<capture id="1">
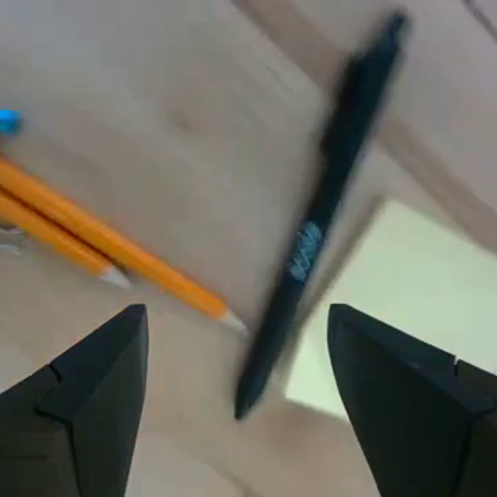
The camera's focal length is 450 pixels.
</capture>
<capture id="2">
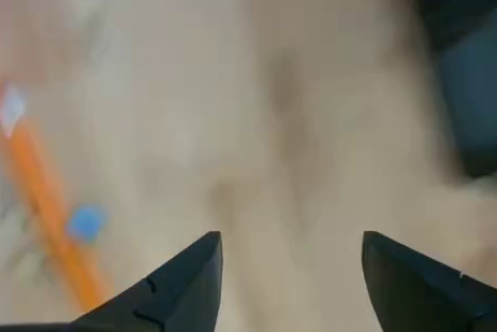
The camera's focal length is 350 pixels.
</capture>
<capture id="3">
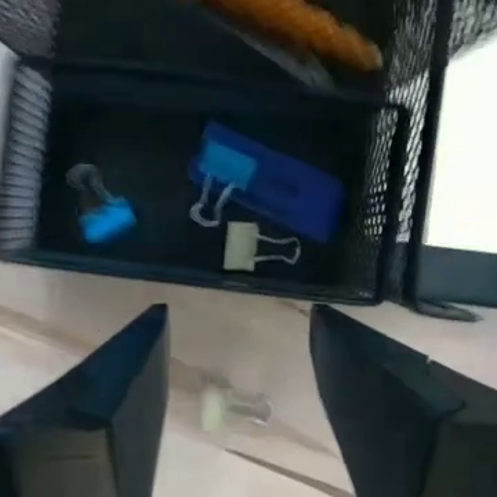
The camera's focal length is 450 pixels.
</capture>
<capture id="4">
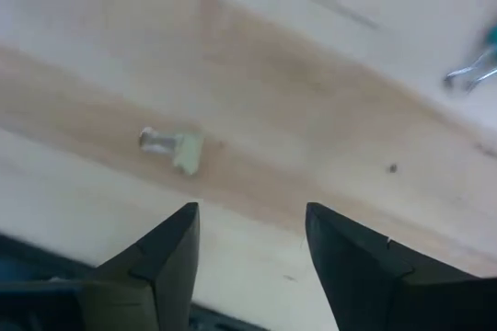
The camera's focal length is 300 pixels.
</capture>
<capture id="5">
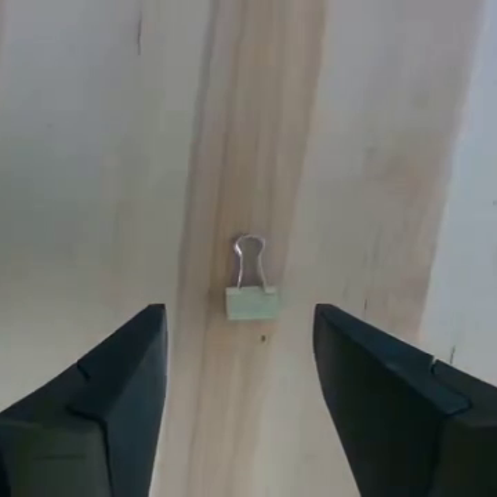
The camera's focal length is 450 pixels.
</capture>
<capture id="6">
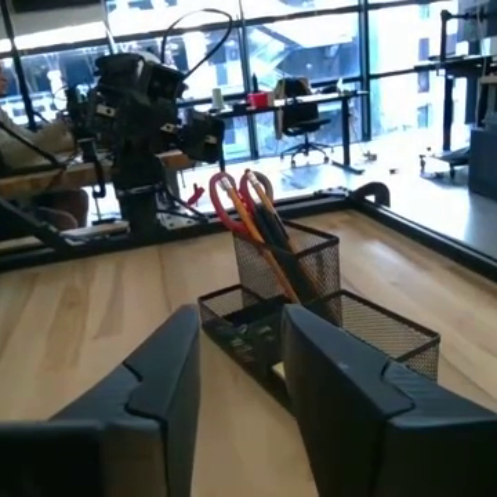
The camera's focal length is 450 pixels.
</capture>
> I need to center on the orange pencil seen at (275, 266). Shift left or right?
right
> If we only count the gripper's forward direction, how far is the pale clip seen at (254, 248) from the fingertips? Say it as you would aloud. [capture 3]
five centimetres
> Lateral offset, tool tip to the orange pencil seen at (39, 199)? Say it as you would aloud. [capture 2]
left fourteen centimetres
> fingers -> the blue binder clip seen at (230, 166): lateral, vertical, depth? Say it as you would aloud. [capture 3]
left zero centimetres, then up three centimetres, then forward five centimetres
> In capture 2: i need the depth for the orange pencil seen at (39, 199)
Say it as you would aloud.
twenty centimetres
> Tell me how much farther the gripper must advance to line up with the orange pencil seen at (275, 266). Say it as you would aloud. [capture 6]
thirty-one centimetres
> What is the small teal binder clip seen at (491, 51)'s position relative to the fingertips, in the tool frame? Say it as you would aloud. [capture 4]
right seven centimetres, then up six centimetres, then forward zero centimetres
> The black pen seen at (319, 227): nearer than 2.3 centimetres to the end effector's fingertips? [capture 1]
no
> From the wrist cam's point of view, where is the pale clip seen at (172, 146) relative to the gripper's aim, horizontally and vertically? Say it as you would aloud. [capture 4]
left three centimetres, then up two centimetres
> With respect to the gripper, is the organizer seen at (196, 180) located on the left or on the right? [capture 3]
left
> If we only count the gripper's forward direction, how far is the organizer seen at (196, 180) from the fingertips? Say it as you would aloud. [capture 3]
five centimetres
